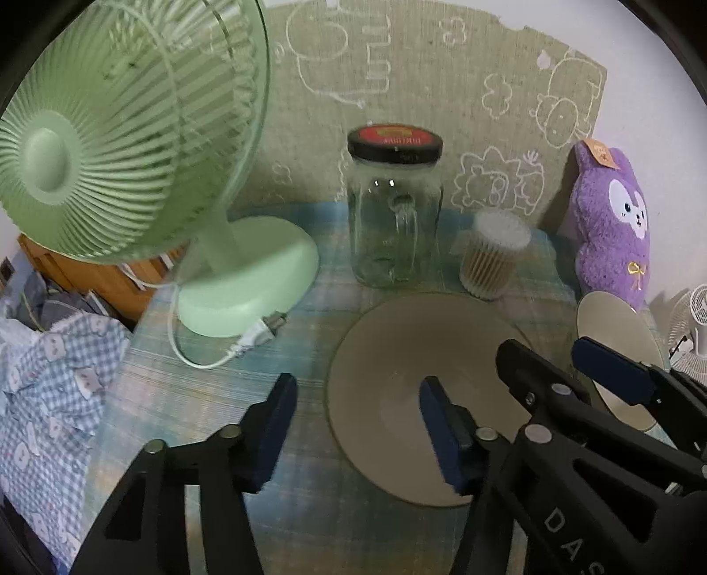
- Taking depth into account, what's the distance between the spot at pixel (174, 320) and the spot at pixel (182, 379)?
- 70 mm.
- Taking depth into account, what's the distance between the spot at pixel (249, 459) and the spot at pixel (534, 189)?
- 387 mm.
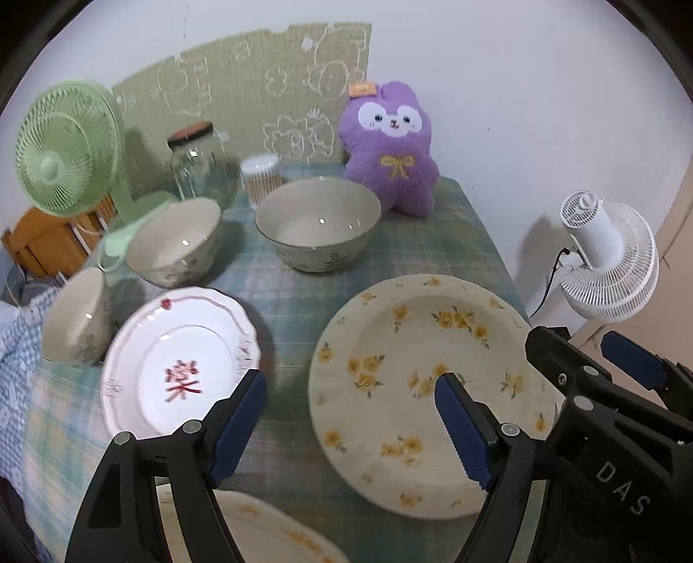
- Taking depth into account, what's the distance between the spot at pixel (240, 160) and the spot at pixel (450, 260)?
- 404 mm.
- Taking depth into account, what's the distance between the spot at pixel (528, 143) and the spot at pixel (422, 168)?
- 292 mm.
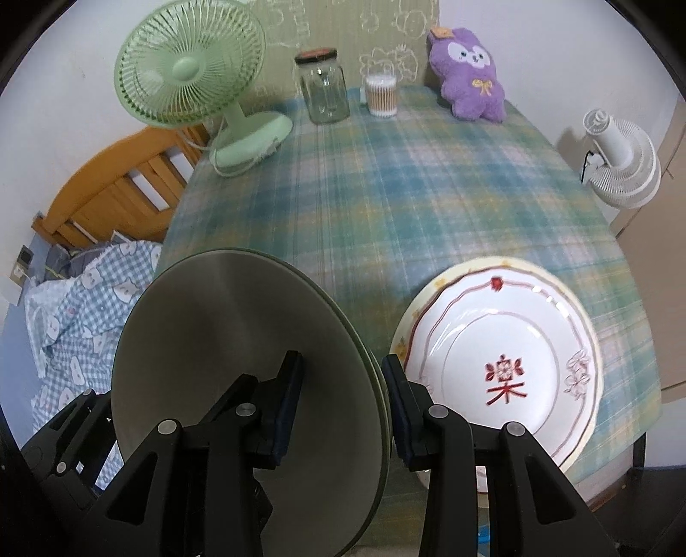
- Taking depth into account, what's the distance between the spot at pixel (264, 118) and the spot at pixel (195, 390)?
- 507 mm.
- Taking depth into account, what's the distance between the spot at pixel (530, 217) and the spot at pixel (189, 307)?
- 363 mm.
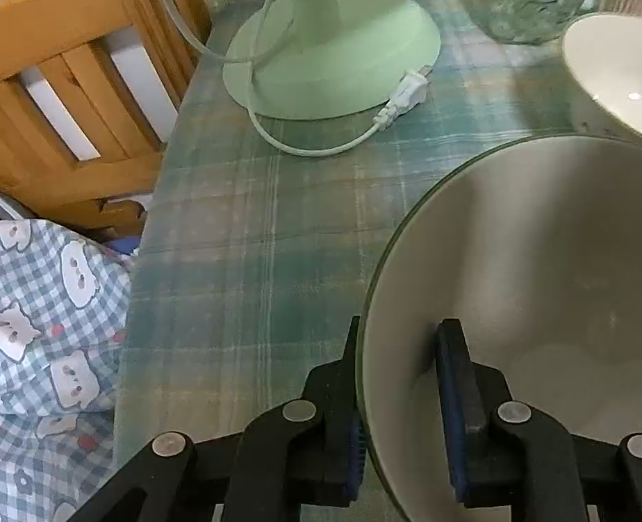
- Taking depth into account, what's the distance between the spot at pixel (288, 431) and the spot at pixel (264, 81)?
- 253 mm.
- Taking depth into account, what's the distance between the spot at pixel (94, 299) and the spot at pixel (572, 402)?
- 585 mm.
